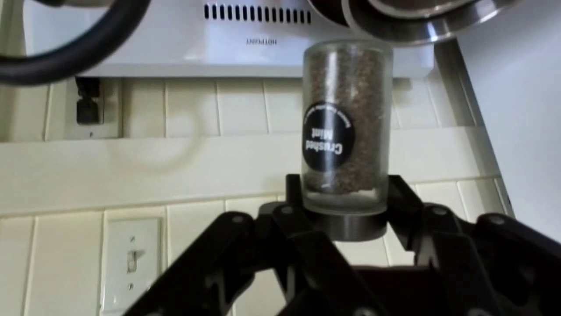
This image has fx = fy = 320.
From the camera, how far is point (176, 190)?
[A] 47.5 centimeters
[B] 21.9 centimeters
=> A
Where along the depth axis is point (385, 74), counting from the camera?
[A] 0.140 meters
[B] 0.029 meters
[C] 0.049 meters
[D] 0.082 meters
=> A
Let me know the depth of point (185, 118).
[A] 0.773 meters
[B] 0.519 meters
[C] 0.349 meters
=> B
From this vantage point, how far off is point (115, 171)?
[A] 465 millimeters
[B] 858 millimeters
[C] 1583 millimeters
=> A
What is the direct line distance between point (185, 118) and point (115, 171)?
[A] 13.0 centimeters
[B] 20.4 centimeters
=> A
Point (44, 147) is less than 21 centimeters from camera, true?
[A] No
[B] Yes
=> A
